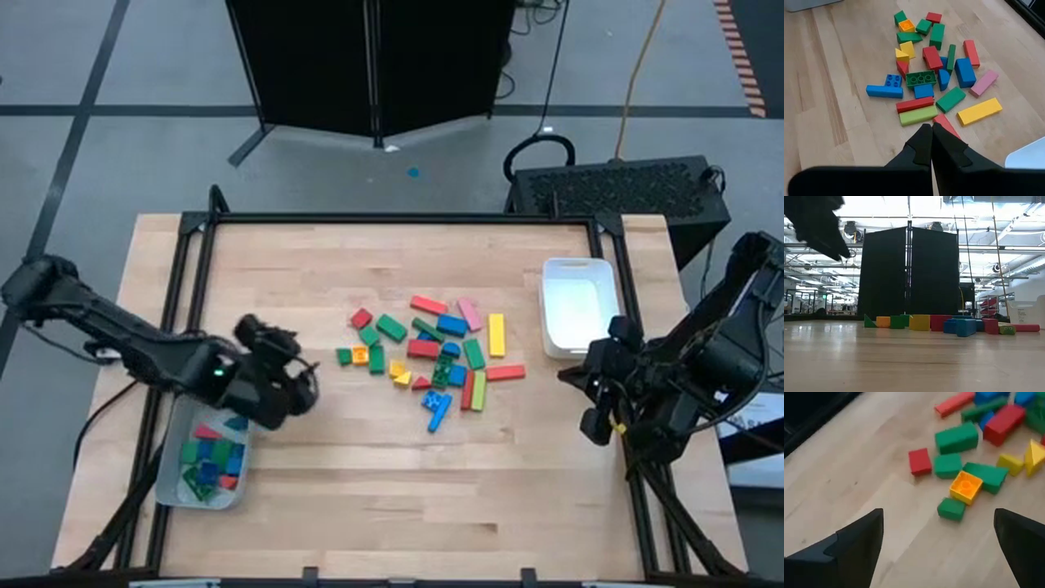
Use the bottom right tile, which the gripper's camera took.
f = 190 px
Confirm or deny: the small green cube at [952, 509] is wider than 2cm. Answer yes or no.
Yes.
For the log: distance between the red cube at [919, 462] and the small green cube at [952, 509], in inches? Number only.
3.4
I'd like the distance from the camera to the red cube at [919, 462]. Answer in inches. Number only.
11.1
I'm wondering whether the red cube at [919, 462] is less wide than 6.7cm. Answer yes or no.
Yes.
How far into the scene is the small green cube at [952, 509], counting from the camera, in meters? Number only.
0.242
